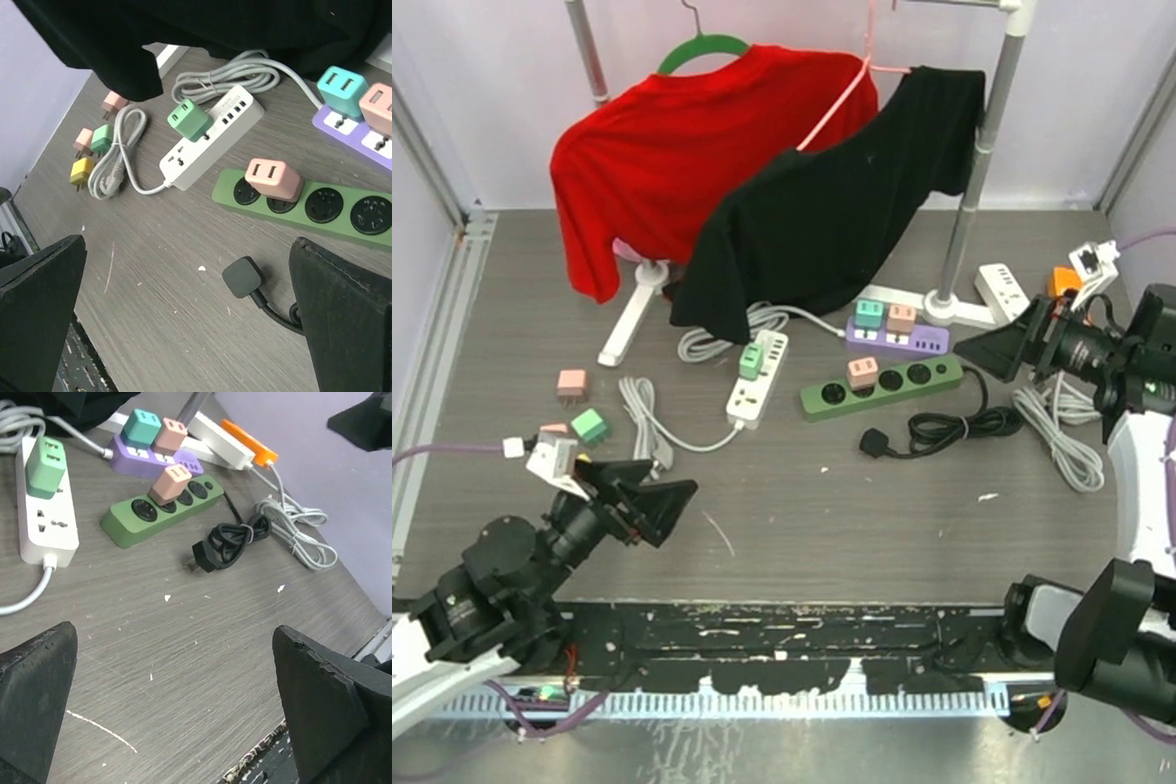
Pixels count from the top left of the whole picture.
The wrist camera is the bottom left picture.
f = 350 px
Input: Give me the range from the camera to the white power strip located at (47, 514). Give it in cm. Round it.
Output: Its depth is about 35 cm.
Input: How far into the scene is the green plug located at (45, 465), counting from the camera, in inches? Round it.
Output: It's about 13 in away.
